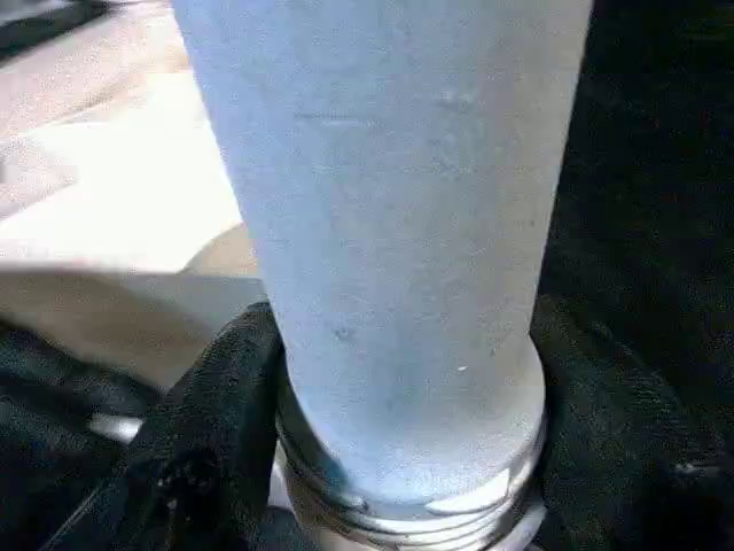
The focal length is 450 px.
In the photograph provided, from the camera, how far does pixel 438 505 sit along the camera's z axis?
77 millimetres

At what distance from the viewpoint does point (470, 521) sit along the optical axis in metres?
0.08
